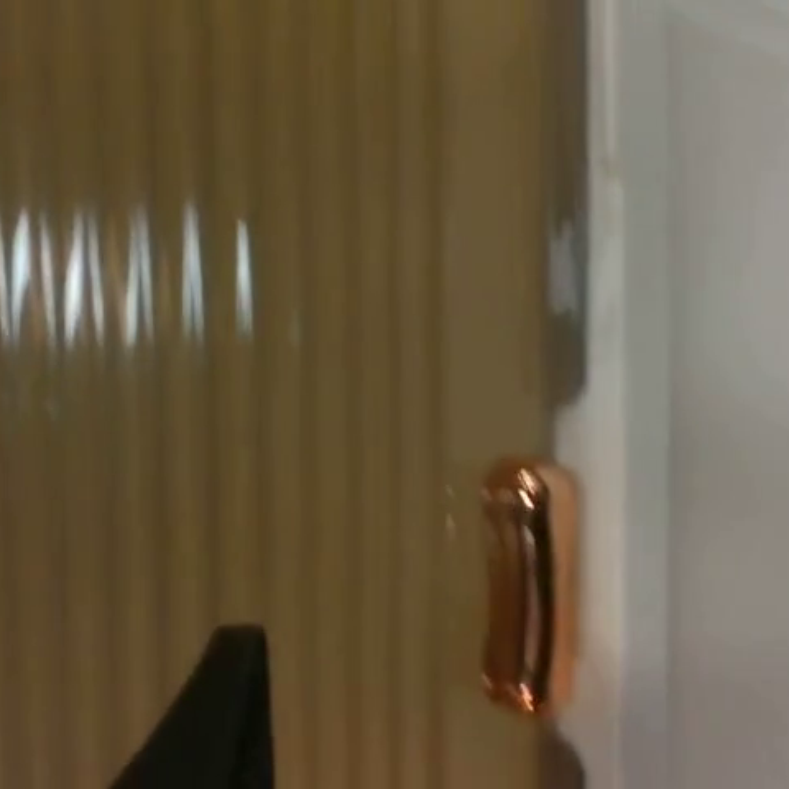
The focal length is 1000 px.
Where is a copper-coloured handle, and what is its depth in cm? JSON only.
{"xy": [530, 497], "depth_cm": 18.7}
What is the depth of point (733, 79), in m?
0.219
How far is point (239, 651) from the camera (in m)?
0.136
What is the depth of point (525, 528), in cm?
18.7
